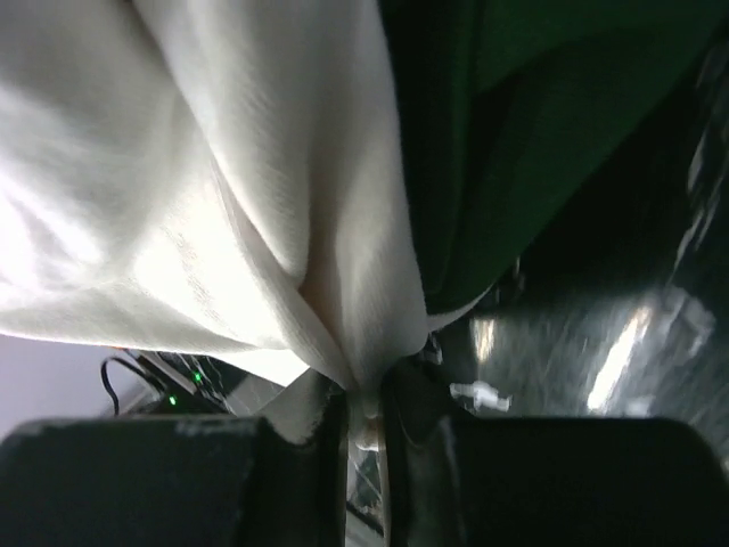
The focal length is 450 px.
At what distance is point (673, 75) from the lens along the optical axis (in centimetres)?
6.0

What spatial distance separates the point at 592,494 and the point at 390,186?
0.061 m

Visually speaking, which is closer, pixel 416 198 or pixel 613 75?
pixel 613 75

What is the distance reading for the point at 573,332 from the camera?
0.334 ft

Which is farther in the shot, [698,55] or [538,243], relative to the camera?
[538,243]

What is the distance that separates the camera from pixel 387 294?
92 mm

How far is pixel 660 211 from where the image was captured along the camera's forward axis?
7.3 cm

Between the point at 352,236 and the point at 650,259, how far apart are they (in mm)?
55

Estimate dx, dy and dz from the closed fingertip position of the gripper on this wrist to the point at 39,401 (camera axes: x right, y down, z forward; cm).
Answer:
(-55.6, 18.9, 59.6)

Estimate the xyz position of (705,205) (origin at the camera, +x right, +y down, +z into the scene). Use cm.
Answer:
(5.2, -1.1, 6.8)

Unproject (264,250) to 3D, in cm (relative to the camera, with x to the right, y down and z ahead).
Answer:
(-2.1, -0.6, 9.2)

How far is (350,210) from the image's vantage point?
87 mm

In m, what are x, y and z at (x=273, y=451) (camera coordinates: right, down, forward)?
(-0.009, 0.016, 0.042)

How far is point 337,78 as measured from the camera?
0.074 metres

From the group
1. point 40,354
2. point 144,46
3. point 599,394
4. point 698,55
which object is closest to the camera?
point 698,55

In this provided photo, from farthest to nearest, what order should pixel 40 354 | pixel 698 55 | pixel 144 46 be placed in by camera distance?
1. pixel 40 354
2. pixel 144 46
3. pixel 698 55

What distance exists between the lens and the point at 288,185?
0.083 meters

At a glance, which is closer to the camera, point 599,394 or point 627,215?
point 627,215

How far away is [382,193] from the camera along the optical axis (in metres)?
0.082

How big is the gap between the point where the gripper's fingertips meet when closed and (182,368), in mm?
407

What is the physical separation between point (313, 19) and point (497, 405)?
0.120 meters

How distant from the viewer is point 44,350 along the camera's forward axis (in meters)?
0.721

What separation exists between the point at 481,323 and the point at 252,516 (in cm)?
9.0

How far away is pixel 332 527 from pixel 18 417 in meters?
0.884

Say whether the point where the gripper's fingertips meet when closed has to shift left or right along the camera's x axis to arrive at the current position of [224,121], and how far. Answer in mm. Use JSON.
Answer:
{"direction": "left", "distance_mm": 23}

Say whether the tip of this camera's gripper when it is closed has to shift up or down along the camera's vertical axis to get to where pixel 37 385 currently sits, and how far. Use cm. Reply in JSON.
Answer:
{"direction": "down", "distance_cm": 15.9}

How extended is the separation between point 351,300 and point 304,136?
0.034 meters
